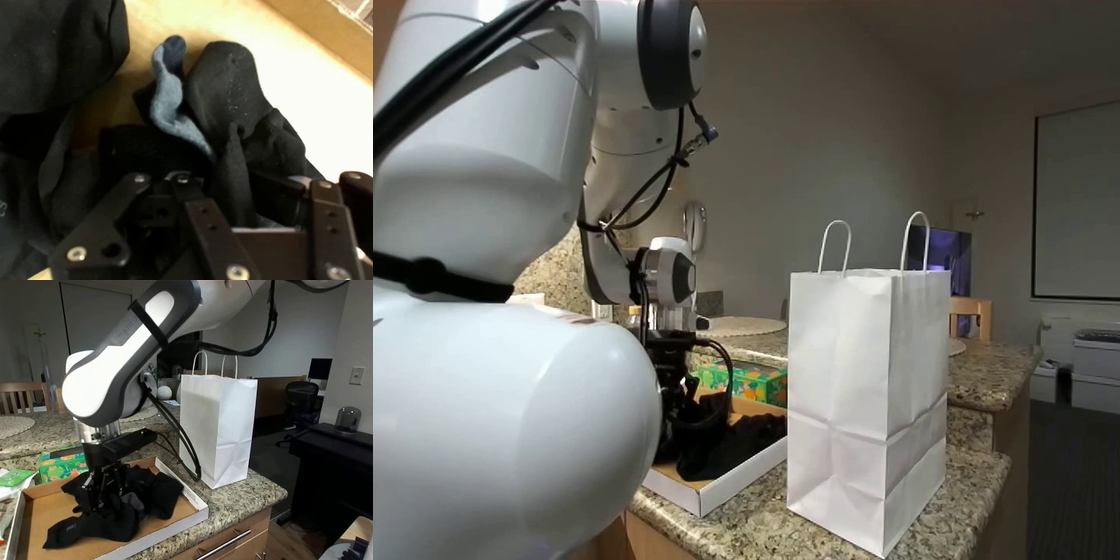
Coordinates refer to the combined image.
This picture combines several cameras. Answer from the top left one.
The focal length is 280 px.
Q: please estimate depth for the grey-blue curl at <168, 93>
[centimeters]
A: Maybe 15.2 cm.
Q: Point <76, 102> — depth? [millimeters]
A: Its depth is about 190 mm.
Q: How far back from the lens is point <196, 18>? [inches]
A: Point <196, 18> sits about 7.8 in away.
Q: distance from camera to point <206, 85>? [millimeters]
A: Point <206, 85> sits about 160 mm away.
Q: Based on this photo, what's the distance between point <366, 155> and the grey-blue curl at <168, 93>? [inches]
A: Approximately 7.1 in.
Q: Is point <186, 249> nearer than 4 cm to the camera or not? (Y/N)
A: N
